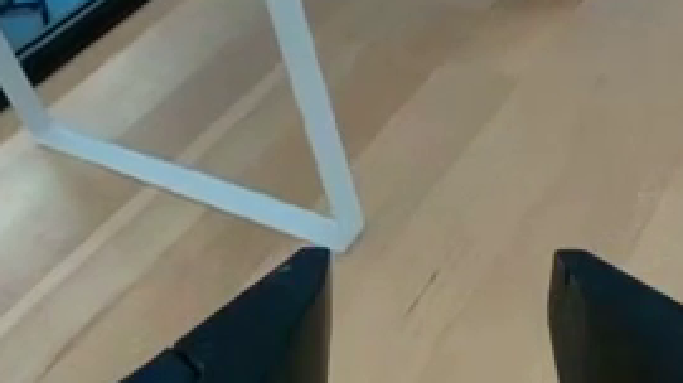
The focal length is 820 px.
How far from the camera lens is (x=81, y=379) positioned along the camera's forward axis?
343 mm

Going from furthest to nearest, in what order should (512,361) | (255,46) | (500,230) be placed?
1. (255,46)
2. (500,230)
3. (512,361)

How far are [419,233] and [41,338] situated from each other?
17.2cm

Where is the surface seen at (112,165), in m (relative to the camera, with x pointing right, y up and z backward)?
(-0.124, 0.015, -0.444)

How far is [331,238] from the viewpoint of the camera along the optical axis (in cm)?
36.5

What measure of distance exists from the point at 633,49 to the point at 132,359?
28.7cm

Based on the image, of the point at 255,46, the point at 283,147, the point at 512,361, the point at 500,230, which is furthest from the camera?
the point at 255,46

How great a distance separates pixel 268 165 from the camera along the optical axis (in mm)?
416

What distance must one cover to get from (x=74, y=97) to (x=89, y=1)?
0.291 ft

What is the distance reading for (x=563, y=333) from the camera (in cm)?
9.9

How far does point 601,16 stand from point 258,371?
1.361ft

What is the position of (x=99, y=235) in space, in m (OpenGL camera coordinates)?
(-0.118, -0.021, -0.405)

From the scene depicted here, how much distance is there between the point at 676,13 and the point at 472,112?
12.8 centimetres

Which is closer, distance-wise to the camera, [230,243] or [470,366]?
[470,366]

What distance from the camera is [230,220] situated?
39.2 cm

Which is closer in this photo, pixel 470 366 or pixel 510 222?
pixel 470 366

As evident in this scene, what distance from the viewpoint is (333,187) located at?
0.339 meters

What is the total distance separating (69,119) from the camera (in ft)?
1.595

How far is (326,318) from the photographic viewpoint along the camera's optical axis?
0.310ft

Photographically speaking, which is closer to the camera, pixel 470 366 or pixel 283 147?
pixel 470 366

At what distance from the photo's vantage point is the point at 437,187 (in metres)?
0.376

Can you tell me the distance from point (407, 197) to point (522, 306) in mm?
81

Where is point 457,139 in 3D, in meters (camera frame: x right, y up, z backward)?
(0.057, 0.025, -0.396)
